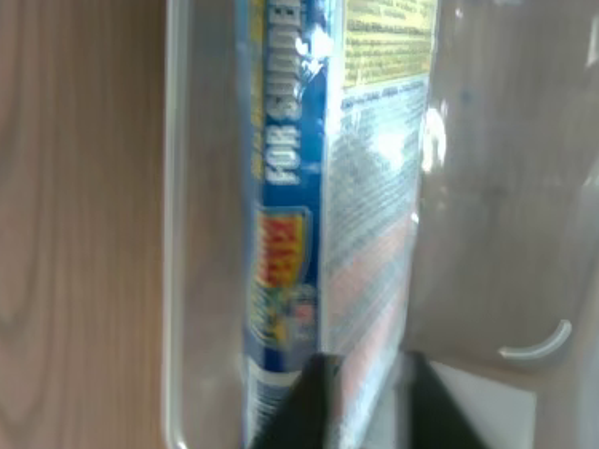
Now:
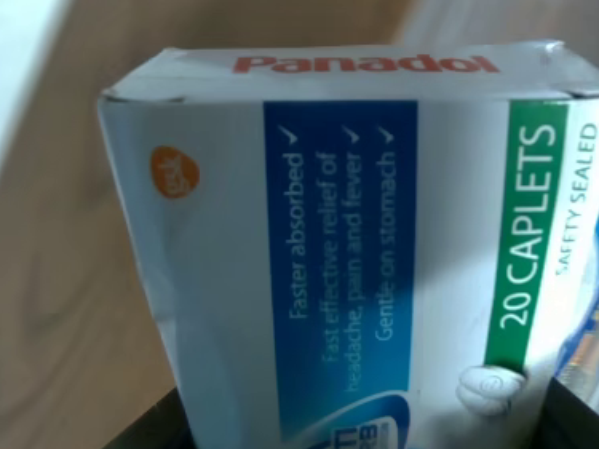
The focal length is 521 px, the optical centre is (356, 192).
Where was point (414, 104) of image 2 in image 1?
moved
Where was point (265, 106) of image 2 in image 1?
moved
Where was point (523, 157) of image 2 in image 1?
moved
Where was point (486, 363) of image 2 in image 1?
moved
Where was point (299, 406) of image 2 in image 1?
moved
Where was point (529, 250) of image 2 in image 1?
moved
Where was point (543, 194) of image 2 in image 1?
moved
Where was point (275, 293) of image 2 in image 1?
moved
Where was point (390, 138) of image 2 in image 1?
moved
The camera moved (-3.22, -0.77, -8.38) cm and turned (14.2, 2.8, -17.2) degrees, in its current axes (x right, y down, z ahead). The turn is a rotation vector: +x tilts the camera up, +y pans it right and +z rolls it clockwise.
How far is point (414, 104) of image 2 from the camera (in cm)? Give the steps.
In image 1: it moved, so can't triangulate
Depth by eye ≈ 5.2 cm
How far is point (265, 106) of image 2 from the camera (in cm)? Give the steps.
In image 1: it moved, so can't triangulate
Depth by eye ≈ 5.1 cm
